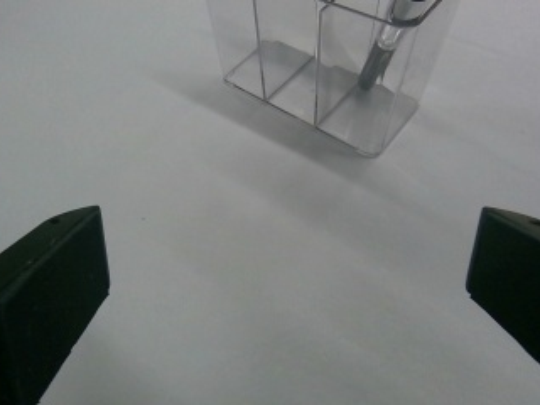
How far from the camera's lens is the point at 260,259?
19.4 cm

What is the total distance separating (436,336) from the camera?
16.9cm

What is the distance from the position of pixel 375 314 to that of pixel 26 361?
0.150 metres

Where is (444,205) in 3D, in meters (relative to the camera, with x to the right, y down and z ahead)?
(0.094, 0.001, 0.203)

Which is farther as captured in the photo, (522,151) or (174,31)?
(174,31)

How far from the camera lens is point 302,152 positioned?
22.8cm

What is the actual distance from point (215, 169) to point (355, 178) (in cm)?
8.4

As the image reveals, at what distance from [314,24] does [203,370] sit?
170 millimetres

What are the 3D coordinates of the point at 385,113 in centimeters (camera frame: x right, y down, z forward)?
(5.9, -4.6, 19.1)

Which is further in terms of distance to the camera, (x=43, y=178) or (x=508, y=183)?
(x=43, y=178)

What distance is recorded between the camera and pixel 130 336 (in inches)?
7.00

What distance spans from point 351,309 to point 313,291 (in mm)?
20

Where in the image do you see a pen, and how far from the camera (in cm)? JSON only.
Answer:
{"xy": [382, 51], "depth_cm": 16.2}

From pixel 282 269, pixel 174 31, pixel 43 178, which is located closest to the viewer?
pixel 282 269

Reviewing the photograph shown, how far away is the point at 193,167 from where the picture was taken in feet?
0.746

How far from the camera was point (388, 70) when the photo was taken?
0.553ft

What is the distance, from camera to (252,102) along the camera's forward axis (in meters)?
0.253

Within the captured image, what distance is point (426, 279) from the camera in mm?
183
